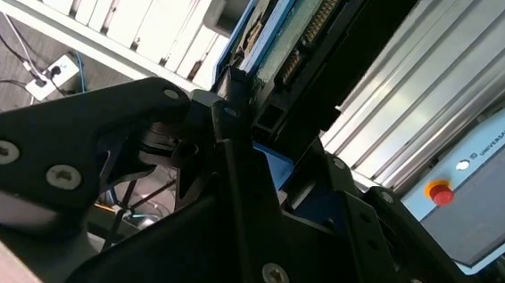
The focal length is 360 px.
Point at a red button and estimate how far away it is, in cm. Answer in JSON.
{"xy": [441, 193], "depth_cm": 48.8}
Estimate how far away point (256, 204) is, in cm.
8.1
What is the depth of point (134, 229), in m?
1.739
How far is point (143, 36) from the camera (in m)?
0.439
